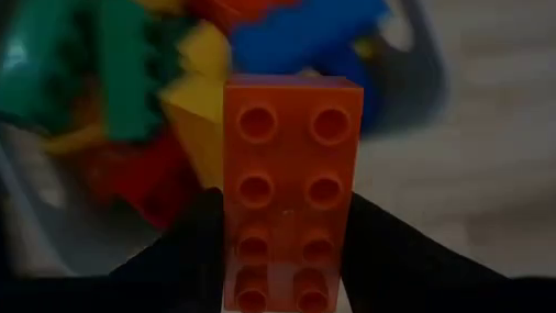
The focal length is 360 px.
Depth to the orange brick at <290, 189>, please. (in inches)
roughly 3.4in
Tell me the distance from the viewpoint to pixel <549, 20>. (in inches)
roughly 11.3in
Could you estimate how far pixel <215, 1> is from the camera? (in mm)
roughly 161mm
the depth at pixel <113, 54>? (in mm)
roughly 152mm
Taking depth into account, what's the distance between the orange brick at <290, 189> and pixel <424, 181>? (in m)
roughly 0.208m
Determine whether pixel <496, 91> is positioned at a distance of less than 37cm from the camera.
yep
